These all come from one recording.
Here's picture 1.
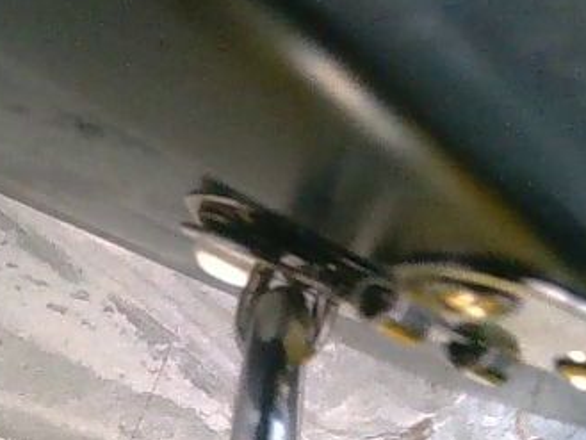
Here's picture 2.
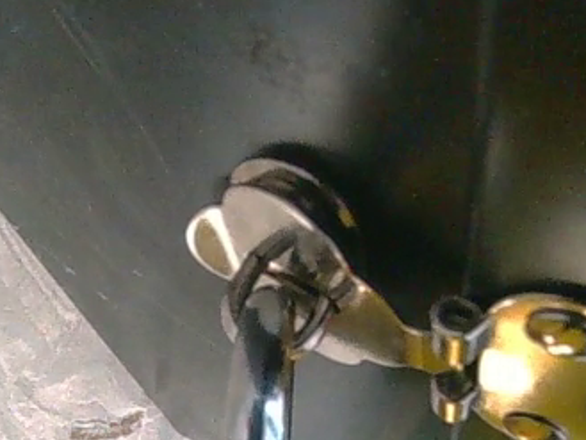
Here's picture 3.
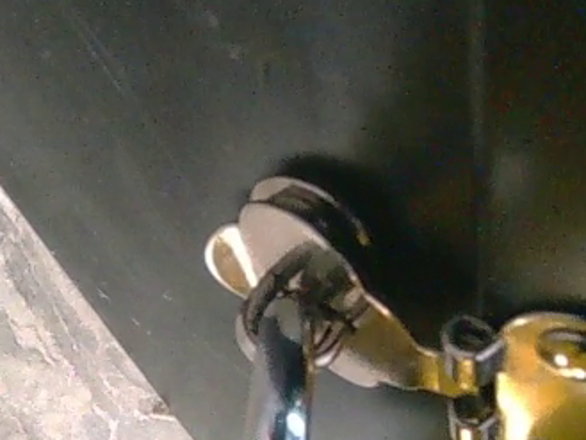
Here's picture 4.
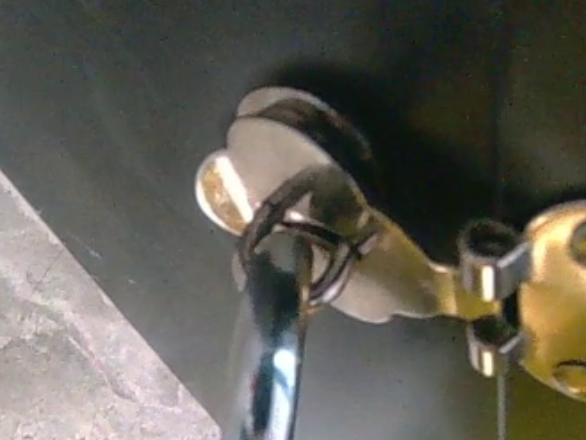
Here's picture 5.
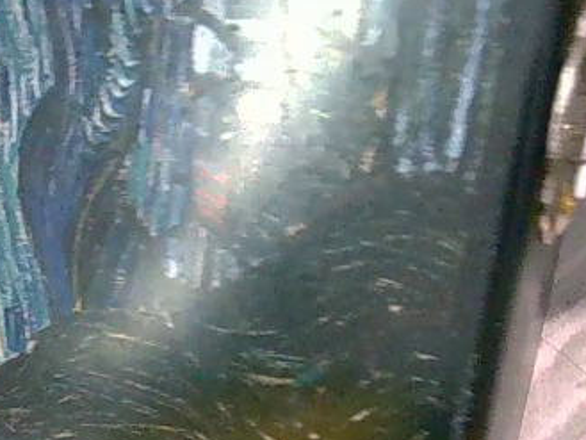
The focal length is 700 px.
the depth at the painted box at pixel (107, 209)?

About 78 mm

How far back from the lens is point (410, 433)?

About 66 mm

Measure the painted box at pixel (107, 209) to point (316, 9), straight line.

About 31 mm

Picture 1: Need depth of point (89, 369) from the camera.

About 106 mm

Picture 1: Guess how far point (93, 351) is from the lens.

About 106 mm

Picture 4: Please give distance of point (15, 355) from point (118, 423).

About 34 mm

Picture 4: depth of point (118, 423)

About 131 mm

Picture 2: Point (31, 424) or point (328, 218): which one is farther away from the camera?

Point (31, 424)

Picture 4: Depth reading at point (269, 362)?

About 59 mm

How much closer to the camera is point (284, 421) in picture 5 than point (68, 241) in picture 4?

34 mm

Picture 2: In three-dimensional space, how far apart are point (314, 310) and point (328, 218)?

About 10 mm

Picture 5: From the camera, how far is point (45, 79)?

About 81 mm

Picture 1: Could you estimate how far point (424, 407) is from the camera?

About 164 mm

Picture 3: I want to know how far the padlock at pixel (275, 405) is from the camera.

About 63 mm

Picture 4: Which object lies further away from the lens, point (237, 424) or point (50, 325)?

Point (50, 325)

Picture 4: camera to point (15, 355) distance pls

About 105 mm

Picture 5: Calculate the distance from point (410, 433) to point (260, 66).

About 38 mm

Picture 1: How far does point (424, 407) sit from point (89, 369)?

About 87 mm

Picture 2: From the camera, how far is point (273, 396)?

About 65 mm

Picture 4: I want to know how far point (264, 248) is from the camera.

About 64 mm

